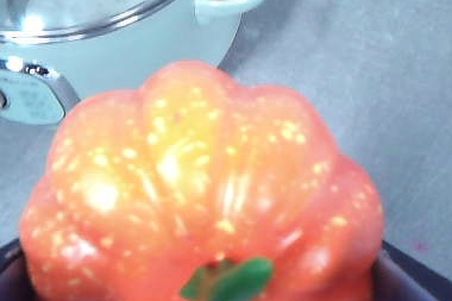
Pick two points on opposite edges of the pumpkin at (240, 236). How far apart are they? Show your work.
Real span ~ 6.9 cm
Endpoints: (23, 246), (382, 231)
Span in the image = sqrt((382 - 23)**2 + (246 - 231)**2) = 359 px
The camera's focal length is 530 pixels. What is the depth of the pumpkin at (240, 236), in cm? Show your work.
Distance from the camera = focal length * real span / span in the image = 530 * 6.9 / 359 = 10.2 cm
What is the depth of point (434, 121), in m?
0.43
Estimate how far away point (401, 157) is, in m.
0.41
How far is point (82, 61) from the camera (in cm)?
32.5
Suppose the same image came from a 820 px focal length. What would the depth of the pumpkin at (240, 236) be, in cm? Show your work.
Distance from the camera = focal length * real span / span in the image = 820 * 6.9 / 359 = 15.8 cm
